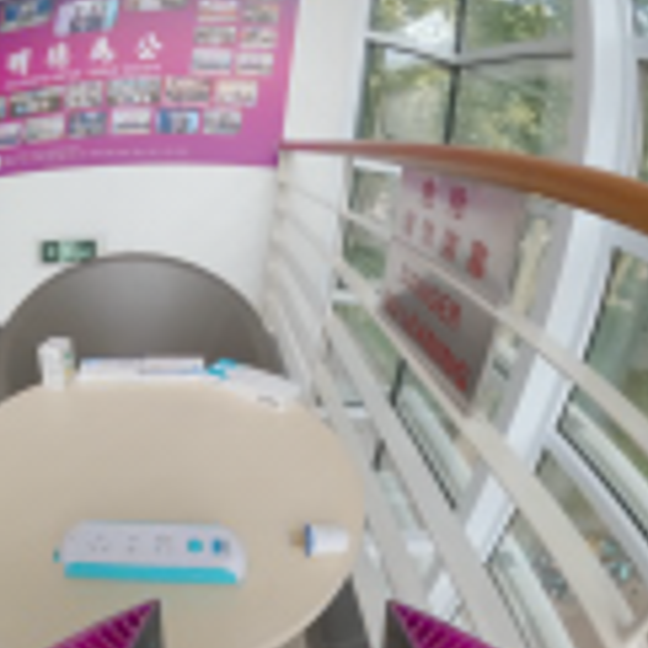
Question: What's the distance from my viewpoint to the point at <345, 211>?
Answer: ~1.26 m

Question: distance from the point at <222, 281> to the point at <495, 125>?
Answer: ~1.79 m

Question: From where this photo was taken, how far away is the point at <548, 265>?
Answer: ~1.52 m

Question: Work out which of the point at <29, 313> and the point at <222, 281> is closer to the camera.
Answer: the point at <29, 313>

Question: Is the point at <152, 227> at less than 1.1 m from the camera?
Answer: no

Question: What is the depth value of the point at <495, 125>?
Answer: ~2.26 m

